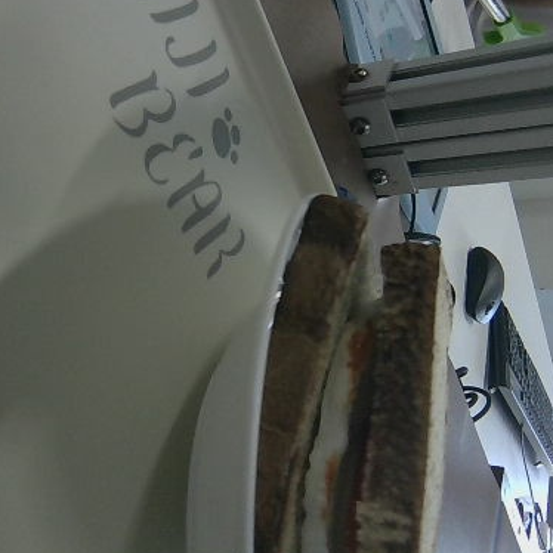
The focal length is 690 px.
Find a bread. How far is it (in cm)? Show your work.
Location: (357, 358)
Endpoints: (264, 388), (442, 397)
Span in pixels = √((442 - 264)² + (397 - 388)²) = 178 px
True span ≈ 4.7 cm
Depth = focal length · true span / span in pixels = 690 · 4.7 / 178 = 18.2 cm
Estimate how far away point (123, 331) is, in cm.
20.4
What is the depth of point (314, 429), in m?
0.180
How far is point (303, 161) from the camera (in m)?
0.298
